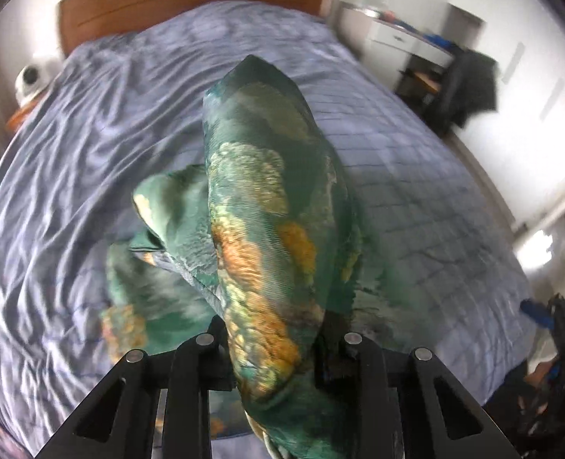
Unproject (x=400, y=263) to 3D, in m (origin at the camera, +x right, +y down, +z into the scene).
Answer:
(0.182, 0.051, 0.332)

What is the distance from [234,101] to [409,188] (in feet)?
1.405

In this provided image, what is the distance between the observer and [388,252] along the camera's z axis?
0.340 meters

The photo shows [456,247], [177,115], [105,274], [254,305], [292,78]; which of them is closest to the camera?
[254,305]

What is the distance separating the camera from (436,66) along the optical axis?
134.4 cm

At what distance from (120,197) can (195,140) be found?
0.608 ft

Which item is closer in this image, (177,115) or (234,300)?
(234,300)

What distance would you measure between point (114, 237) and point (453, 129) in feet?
8.387

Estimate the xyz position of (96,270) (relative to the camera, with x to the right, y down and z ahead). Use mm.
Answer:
(-268, 58, 262)

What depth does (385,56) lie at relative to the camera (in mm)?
1214

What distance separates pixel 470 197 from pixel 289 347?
65.1cm

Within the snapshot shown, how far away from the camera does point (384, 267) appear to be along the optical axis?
0.325 m

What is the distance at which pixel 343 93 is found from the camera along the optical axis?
64.9 centimetres

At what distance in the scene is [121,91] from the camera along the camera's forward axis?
1.740 ft

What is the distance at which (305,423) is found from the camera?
0.223 feet

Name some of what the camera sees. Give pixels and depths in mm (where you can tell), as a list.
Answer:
- large green garment (262,217): 77 mm
- blue-grey checked cover (411,163): 480 mm
- dark chair (465,87)
- white desk (404,37)

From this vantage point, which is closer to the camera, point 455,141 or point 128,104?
point 128,104

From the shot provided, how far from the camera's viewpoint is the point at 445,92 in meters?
1.217
